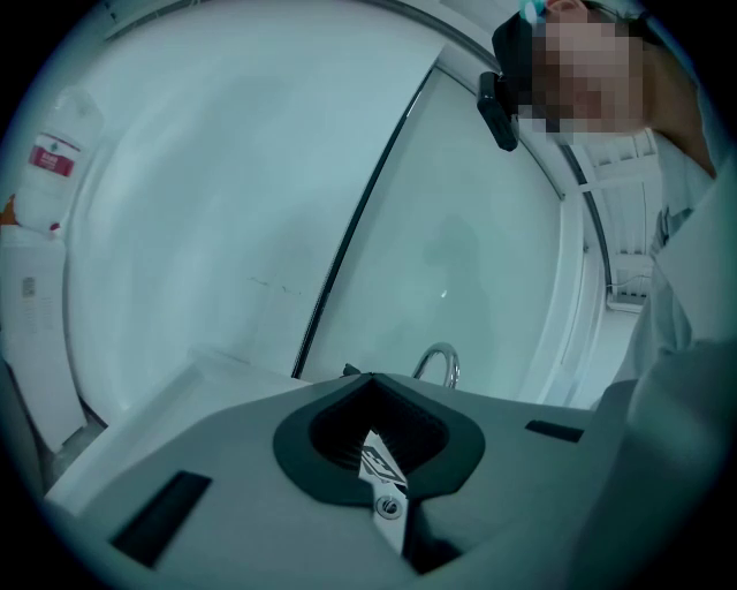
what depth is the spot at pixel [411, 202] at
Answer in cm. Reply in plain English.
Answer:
Along the camera's viewing axis, the spot at pixel [411, 202] is 58.3 cm out.
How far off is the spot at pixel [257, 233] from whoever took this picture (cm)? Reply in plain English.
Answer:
From the lens, the spot at pixel [257, 233] is about 31.8 cm away.
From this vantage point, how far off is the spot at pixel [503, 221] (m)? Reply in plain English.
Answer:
Looking through the camera, the spot at pixel [503, 221] is about 0.734 m away.
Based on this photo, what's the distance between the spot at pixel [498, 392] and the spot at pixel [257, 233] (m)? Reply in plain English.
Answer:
Straight-line distance, the spot at pixel [498, 392] to the spot at pixel [257, 233]: 1.378 m.
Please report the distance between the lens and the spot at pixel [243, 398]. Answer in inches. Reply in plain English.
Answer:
The camera is separated from the spot at pixel [243, 398] by 11.5 in.
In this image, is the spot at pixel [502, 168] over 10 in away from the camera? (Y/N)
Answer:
Y
